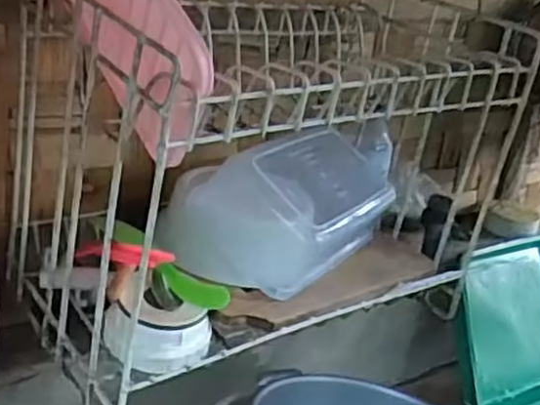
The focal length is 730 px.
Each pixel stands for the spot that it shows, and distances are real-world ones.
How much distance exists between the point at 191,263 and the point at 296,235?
11.1 centimetres

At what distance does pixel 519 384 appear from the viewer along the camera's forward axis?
1.11 m

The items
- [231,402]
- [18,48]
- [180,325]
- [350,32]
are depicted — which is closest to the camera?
[180,325]

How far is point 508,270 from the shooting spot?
3.765ft

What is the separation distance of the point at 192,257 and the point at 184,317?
112mm

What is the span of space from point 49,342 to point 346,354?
467mm

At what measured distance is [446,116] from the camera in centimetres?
108.6

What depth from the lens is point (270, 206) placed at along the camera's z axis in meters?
0.66

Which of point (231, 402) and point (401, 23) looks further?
point (401, 23)

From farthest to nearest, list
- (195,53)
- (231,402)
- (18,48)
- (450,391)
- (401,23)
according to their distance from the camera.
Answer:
(450,391)
(401,23)
(231,402)
(18,48)
(195,53)

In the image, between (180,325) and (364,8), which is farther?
(364,8)

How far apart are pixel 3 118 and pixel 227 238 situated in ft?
0.77

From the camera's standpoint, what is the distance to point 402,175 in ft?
3.41

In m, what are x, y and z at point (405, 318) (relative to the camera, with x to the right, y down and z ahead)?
(0.195, 0.167, 1.061)

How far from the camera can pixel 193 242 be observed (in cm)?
69.3

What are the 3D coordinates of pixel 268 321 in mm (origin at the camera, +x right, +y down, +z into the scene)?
(-2, 103, 636)

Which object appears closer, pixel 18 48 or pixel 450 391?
pixel 18 48

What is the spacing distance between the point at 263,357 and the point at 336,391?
11.7 centimetres

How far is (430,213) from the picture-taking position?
101.7 centimetres

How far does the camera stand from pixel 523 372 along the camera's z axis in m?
1.12

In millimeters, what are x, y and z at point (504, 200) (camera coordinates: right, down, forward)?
(371, -3, 1172)

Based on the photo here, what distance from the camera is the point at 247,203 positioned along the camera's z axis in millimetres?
670

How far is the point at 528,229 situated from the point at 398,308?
0.27 metres
